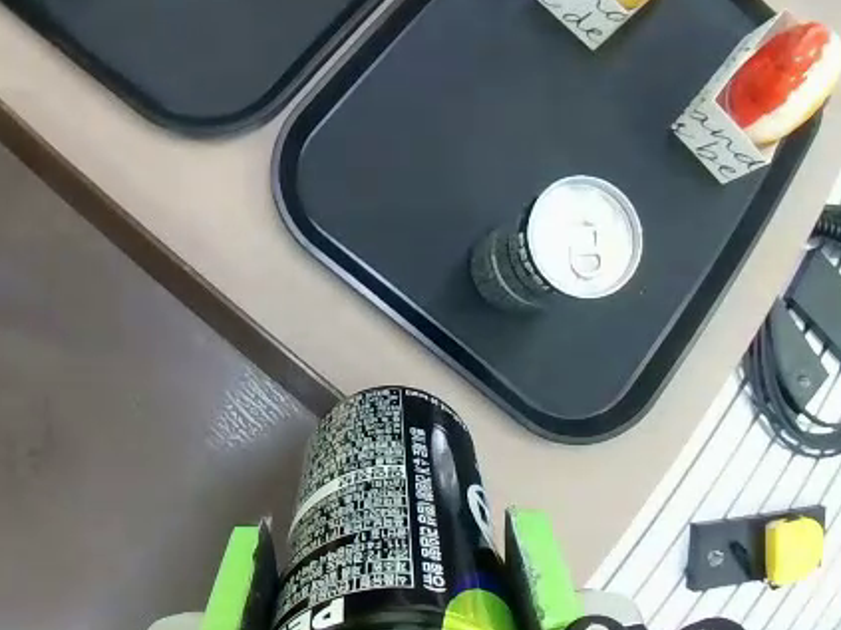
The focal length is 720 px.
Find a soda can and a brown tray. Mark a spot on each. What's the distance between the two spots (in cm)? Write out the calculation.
Soda can: pixel (573, 247), depth ≈ 29.3 cm
Brown tray: pixel (30, 464), depth ≈ 37.0 cm
Gap in the image plane ≈ 30.0 cm
Depth gap = 37.0 − 29.3 = 7.7 cm
Distance = √(gap in the image plane² + depth gap²) = √(30.0² + 7.7²) = 31.0 cm
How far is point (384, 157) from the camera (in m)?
0.40
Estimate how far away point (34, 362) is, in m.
0.37
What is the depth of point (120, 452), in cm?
37.7
